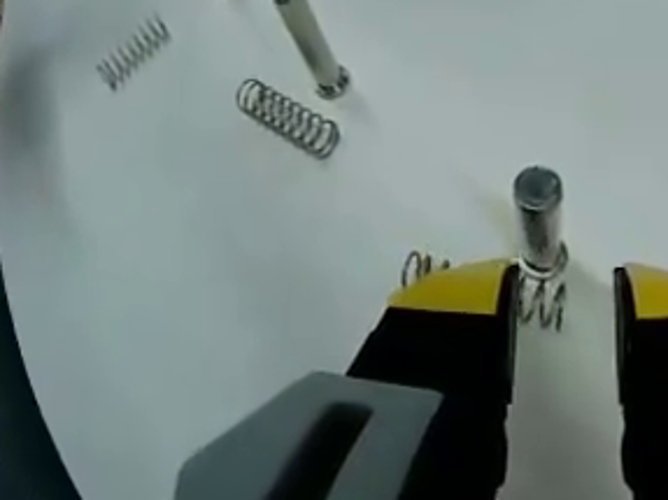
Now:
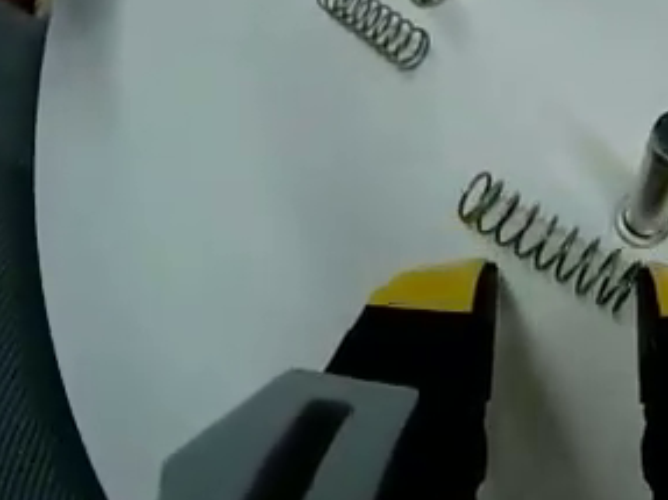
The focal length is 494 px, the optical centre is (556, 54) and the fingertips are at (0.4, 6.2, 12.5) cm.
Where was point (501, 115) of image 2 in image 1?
[410, 189]
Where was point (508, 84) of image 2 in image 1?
[411, 161]
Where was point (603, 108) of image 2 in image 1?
[496, 165]
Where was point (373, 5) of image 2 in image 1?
[286, 104]
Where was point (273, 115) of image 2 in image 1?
[214, 213]
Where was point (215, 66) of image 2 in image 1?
[155, 174]
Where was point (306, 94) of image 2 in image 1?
[239, 191]
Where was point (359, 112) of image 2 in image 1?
[288, 202]
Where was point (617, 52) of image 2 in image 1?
[502, 116]
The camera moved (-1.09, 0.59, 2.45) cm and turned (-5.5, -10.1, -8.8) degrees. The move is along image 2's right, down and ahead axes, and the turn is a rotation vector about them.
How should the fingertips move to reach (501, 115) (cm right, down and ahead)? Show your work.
Same point in image 1: (410, 189)
Lens distortion: too large to triangulate
Depth by eye ≈ 15.8 cm
Right of the camera = (x - centre x) * depth / focal length = (501 - 556) * 15.8 / 494 = -1.8 cm
Down from the camera = (y - centre y) * depth / focal length = (115 - 54) * 15.8 / 494 = 2.0 cm
From the fingertips = (right, down, depth) - fingertips = (-1.8, 2.0, 15.8) - (0.4, 6.2, 12.5) = (-2.2, -4.2, 3.3) cm
Between the fingers? no
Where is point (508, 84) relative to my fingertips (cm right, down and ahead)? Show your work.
Same point in image 1: (411, 161)
Lens distortion: too large to triangulate
Depth by eye ≈ 16.5 cm
Right of the camera = (x - centre x) * depth / focal length = (508 - 556) * 16.5 / 494 = -1.6 cm
Down from the camera = (y - centre y) * depth / focal length = (84 - 54) * 16.5 / 494 = 1.0 cm
From the fingertips = (right, down, depth) - fingertips = (-1.6, 1.0, 16.5) - (0.4, 6.2, 12.5) = (-2.0, -5.2, 4.0) cm
Between the fingers? no
